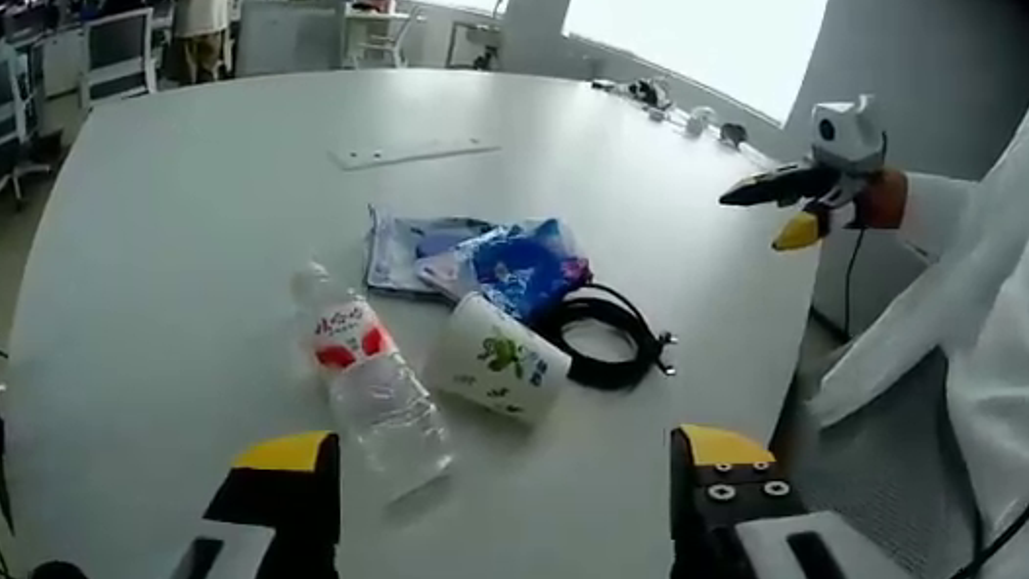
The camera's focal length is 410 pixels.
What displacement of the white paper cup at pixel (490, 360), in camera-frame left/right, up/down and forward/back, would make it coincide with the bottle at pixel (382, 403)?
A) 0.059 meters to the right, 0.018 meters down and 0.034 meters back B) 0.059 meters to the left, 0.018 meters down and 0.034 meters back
B) 0.059 meters to the left, 0.018 meters down and 0.034 meters back
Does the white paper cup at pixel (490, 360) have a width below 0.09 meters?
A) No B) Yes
B) Yes
